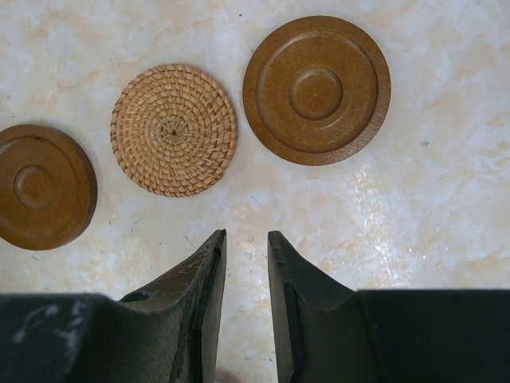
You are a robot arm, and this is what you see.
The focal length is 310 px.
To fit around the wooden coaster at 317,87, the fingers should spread 10.8cm.
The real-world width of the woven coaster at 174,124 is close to 10.6cm.
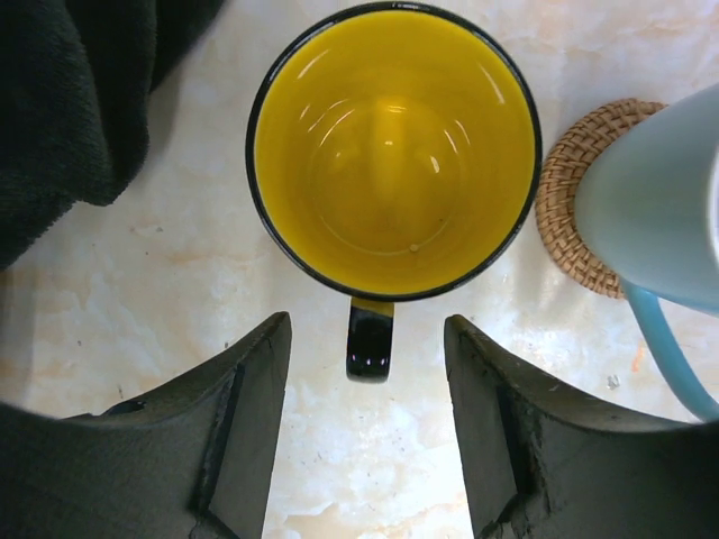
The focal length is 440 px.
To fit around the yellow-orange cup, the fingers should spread 8.6cm.
